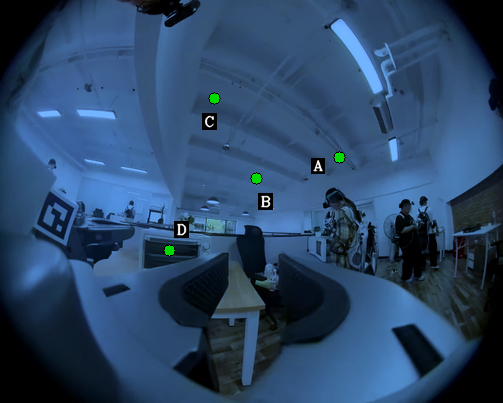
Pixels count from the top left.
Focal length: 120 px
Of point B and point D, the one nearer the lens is point D.
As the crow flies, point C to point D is 2.75 m.
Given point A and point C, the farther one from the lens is point A.
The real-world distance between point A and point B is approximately 3.67 m.
